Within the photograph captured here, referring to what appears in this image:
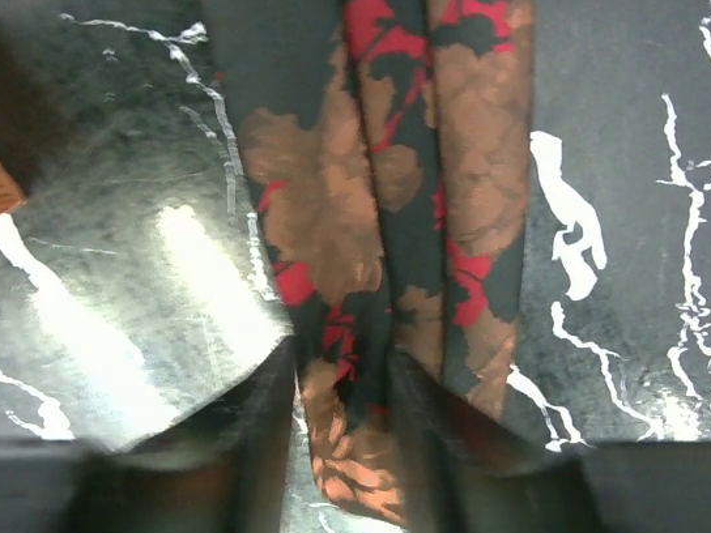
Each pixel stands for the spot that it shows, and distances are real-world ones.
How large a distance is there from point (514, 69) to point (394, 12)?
0.03 metres

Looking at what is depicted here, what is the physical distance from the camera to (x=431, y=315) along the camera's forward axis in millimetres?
149

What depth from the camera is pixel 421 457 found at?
7.6 cm

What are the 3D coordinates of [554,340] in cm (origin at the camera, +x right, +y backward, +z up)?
(6.2, -15.9, -2.3)

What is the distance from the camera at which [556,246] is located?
14.6cm

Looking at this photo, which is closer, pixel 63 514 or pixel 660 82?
pixel 63 514

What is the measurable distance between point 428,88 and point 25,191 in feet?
0.36

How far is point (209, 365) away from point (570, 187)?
0.12 meters

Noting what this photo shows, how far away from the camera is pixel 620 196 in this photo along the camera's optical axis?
14.0 centimetres

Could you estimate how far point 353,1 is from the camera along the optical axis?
4.41 inches

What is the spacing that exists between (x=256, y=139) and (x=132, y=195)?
0.04 m

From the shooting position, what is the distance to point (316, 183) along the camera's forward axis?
0.13 meters

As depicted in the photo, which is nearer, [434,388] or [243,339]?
[434,388]

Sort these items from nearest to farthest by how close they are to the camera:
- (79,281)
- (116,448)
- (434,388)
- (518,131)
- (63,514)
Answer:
(63,514) < (434,388) < (518,131) < (79,281) < (116,448)

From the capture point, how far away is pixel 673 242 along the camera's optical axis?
0.480 ft

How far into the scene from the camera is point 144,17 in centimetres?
12.0

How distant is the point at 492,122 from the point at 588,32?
0.102 feet

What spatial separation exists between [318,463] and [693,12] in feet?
0.50

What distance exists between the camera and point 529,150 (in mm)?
131

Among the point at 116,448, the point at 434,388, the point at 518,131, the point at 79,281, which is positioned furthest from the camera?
the point at 116,448

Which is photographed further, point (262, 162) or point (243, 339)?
point (243, 339)

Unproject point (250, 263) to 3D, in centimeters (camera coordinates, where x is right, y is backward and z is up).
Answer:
(-3.0, -14.6, 0.1)

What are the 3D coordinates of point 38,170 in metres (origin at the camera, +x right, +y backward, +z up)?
(-0.084, -0.134, 0.025)
